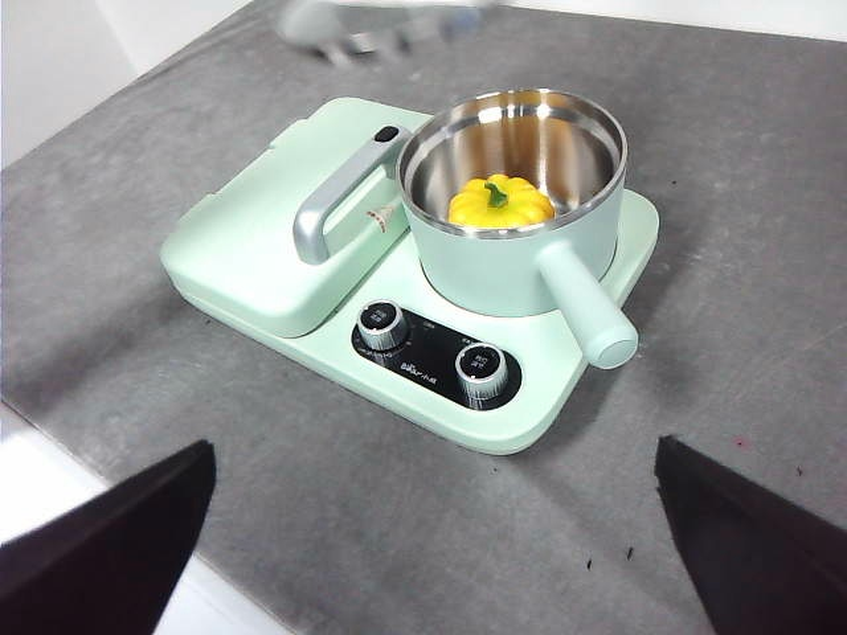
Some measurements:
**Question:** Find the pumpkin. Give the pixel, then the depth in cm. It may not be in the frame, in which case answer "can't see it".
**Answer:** x=502, y=203, 40cm

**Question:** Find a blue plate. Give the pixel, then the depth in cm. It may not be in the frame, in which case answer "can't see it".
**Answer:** can't see it

